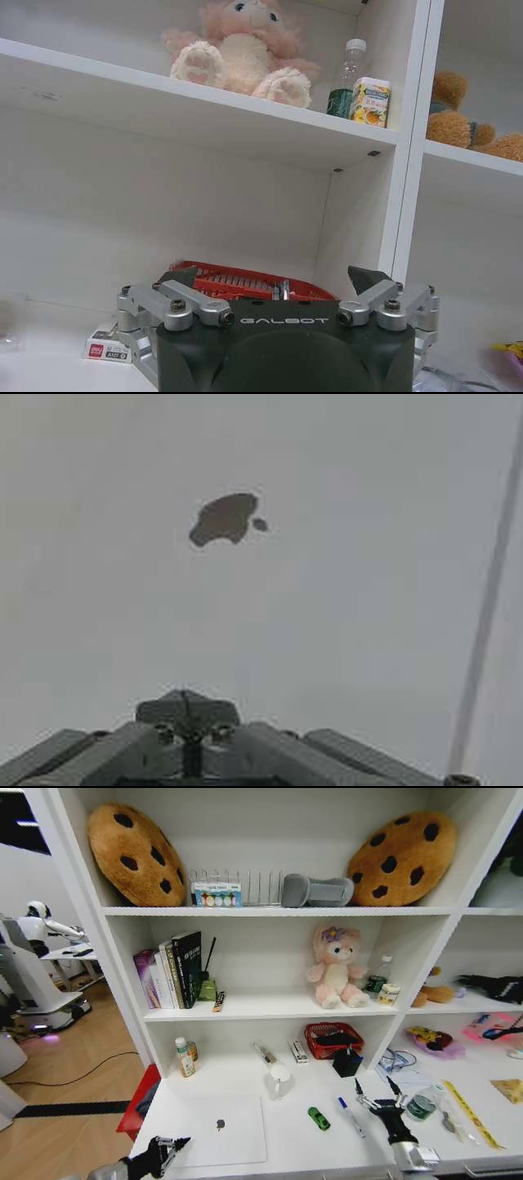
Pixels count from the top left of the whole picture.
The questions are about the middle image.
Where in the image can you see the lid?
(297, 452)

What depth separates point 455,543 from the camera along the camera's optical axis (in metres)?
0.291

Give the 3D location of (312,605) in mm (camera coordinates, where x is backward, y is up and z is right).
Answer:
(-298, -5, 18)

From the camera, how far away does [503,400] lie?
0.332 metres

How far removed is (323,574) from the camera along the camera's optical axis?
307mm

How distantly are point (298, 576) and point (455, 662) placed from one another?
0.251 ft

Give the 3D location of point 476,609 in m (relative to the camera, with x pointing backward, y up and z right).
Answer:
(-0.270, -0.006, 0.072)

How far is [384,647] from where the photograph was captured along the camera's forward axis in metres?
0.273

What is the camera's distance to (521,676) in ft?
0.832

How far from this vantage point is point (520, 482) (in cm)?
30.3

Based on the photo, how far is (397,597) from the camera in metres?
0.285

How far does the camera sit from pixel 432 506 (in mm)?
306
